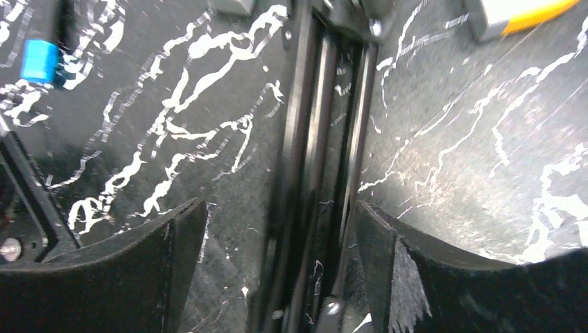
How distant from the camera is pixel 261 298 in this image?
18.8cm

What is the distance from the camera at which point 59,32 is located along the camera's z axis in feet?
0.877

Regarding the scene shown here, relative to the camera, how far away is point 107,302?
70mm

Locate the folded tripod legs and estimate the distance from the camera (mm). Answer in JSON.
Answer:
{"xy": [316, 173], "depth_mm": 181}

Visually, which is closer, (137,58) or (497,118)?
(497,118)

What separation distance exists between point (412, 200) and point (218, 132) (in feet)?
0.449

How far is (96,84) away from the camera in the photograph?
0.833ft

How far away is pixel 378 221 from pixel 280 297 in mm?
104

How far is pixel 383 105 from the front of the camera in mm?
183

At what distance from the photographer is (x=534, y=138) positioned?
0.158m

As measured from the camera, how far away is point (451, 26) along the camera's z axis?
0.572ft

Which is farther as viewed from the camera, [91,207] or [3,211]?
[3,211]

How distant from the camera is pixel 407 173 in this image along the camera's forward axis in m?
0.176

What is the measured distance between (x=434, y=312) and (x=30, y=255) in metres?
0.324

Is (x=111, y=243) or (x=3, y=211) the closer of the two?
(x=111, y=243)

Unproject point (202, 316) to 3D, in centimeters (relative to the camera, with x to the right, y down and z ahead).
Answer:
(-6.4, 10.2, 20.8)

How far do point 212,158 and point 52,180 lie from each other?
0.162 meters

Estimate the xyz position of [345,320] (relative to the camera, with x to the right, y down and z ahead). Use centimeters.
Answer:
(3.1, 9.0, 18.0)
